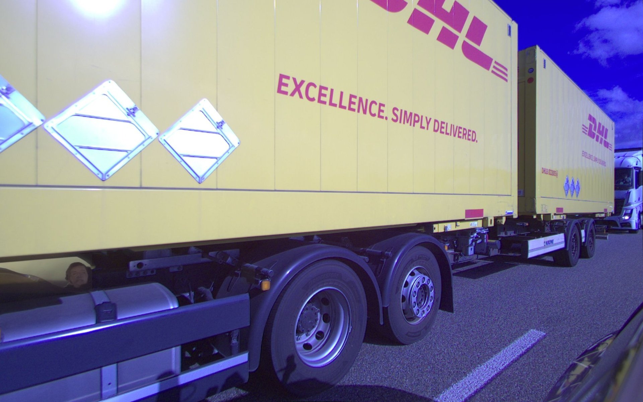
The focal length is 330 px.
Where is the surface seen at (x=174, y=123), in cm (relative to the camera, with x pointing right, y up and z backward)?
(-77, 38, -180)

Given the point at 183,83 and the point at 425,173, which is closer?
the point at 183,83

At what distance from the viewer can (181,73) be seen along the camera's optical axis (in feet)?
6.00

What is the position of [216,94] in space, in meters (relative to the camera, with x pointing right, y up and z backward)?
(-0.59, 0.58, -1.95)

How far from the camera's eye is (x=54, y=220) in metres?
1.46

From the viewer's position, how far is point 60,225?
1.48 meters

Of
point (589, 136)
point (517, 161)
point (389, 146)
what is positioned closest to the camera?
point (389, 146)

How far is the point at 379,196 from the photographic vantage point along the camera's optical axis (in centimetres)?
291

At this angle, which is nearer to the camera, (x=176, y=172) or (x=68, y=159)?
(x=68, y=159)

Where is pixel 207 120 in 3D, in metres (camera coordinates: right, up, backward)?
(-0.65, 0.43, -1.95)

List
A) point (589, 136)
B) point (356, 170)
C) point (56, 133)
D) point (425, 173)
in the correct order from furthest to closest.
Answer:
point (589, 136), point (425, 173), point (356, 170), point (56, 133)

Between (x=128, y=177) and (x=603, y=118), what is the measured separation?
39.2 feet

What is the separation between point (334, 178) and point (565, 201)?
638 centimetres

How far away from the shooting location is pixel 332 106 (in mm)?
2553

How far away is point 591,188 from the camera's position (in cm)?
827

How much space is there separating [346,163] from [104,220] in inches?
66.9

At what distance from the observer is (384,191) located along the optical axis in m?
2.95

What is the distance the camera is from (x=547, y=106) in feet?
19.7

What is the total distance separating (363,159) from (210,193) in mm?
1348

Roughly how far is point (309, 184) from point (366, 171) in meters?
0.62

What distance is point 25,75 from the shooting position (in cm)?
138

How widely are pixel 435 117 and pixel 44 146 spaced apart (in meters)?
3.26

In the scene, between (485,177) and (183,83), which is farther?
(485,177)
